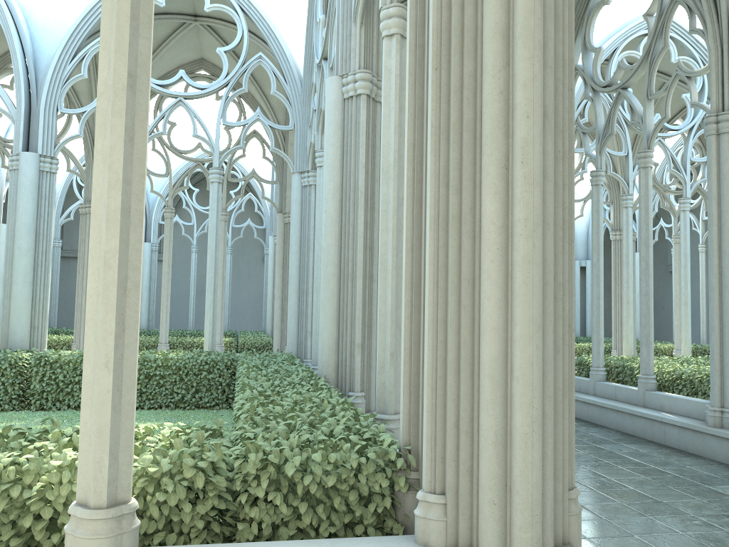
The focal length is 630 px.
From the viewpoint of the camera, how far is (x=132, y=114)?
255 centimetres

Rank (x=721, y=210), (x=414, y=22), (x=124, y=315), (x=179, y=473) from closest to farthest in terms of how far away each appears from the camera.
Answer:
(x=124, y=315)
(x=179, y=473)
(x=414, y=22)
(x=721, y=210)

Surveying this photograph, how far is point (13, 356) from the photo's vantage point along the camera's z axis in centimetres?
912

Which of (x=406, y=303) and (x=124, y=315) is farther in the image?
(x=406, y=303)

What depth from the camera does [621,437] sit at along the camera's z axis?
8514 millimetres

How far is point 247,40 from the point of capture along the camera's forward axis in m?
11.1

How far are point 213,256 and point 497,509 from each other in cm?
891

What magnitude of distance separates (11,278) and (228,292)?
13.5m

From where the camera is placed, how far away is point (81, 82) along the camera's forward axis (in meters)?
14.3

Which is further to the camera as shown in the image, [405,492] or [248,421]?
[248,421]

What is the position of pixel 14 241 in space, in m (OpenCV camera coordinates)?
(-5.57, -0.50, 10.06)

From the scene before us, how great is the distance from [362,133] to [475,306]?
408cm

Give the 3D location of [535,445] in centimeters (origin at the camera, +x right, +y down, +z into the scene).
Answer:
(68, 69, 252)

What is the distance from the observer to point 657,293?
28.4 metres

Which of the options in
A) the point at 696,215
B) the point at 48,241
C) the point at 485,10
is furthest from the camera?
the point at 696,215

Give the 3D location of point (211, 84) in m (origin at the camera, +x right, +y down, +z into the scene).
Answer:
(-2.67, -3.29, 10.98)

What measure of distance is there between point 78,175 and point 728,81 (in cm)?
1336

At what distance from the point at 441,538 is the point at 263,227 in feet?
72.2

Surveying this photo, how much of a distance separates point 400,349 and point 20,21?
375 inches

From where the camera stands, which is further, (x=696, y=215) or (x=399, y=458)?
(x=696, y=215)

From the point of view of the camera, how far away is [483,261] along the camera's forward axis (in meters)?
2.67

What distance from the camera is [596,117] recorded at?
10651 millimetres

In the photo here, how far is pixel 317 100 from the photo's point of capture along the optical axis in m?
9.71
